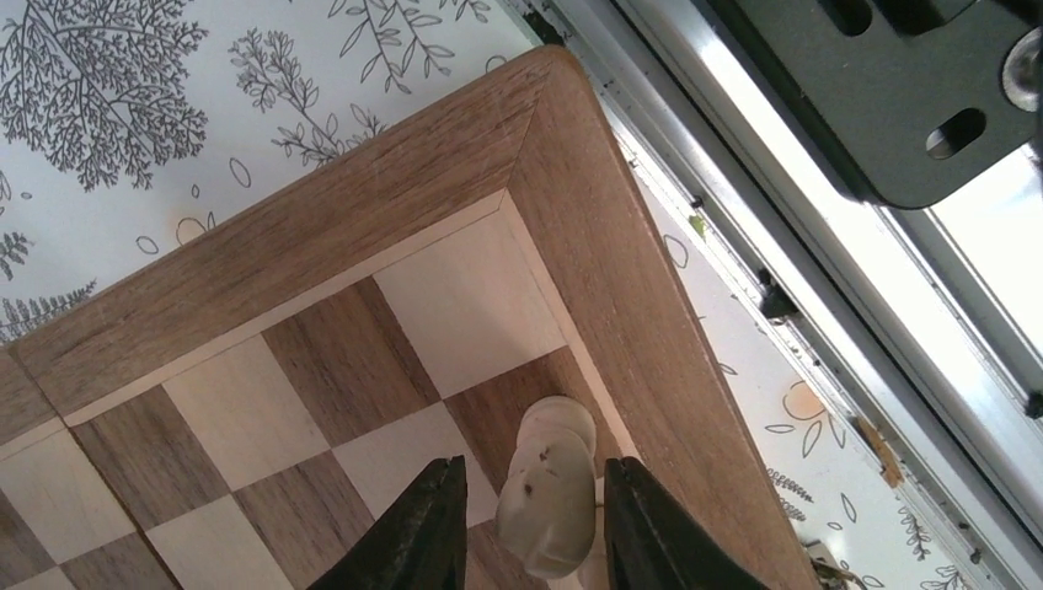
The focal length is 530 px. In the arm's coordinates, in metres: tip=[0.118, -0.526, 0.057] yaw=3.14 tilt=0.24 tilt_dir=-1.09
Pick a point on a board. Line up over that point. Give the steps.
Board: at (370, 209)
Spot straight below the gripper: (533, 485)
Offset right in the picture ≈ -0.034 m
Offset up in the picture ≈ 0.049 m
Picture right, in the arm's axes = (cos(yaw), sin(yaw)) = (cos(3.14), sin(3.14)) = (-1.000, 0.002)
Picture up, in the arm's axes = (-sin(yaw), cos(yaw)) = (-0.002, -1.000)
Move = offset right × picture right + offset up × picture up = -0.034 × (-1.000, 0.002) + 0.049 × (-0.002, -1.000) = (0.034, -0.049) m
Goal = tip + move = (0.118, -0.526) + (0.034, -0.049) = (0.152, -0.575) m
Length of the move = √(0.034² + (-0.049)²) = 0.060 m
Lined up already (within 0.02 m)? 0.060 ≥ 0.02, so no
